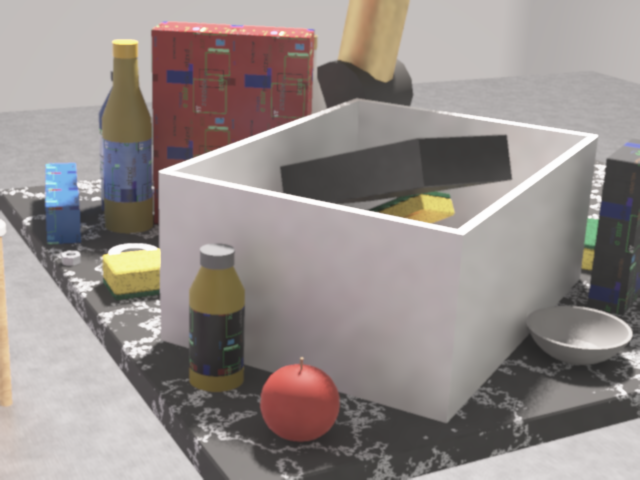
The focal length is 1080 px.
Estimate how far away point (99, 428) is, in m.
2.536
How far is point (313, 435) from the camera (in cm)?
86.3
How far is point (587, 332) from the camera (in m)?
1.083
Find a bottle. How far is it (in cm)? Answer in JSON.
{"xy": [127, 147], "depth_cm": 130.1}
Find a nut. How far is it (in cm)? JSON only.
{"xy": [71, 258], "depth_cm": 122.4}
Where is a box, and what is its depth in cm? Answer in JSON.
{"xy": [62, 204], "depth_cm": 128.3}
